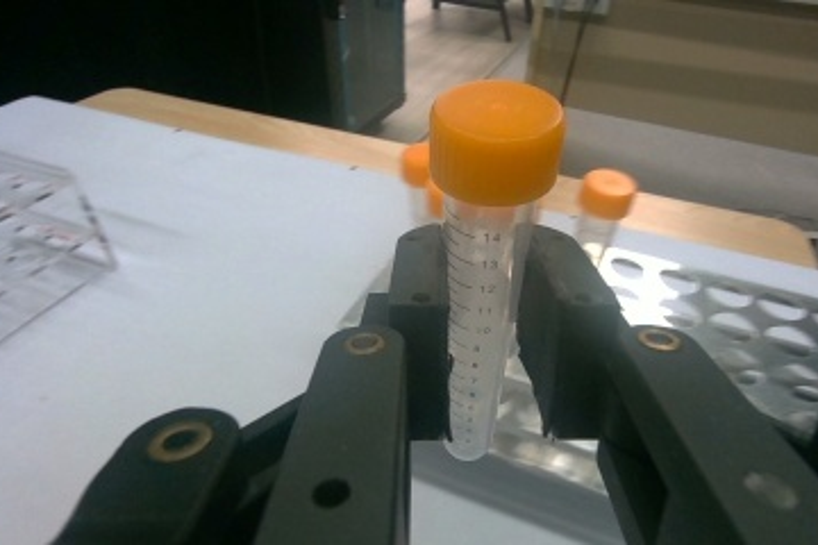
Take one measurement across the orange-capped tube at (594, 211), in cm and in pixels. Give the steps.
True size ≈ 1.6 cm
Opposite edges: (579, 204), (616, 222)
Size in the image = √((616 - 579)² + (222 - 204)²) = 41 px
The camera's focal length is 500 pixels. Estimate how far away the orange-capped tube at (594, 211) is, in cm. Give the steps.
Depth = focal length · true size / size in the image = 500 · 1.6 / 41 = 19.5 cm
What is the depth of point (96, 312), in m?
0.303
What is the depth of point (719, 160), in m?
2.041
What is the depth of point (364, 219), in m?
0.392
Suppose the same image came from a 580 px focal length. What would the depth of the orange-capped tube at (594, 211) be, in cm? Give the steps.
Depth = focal length · true size / size in the image = 580 · 1.6 / 41 = 22.6 cm
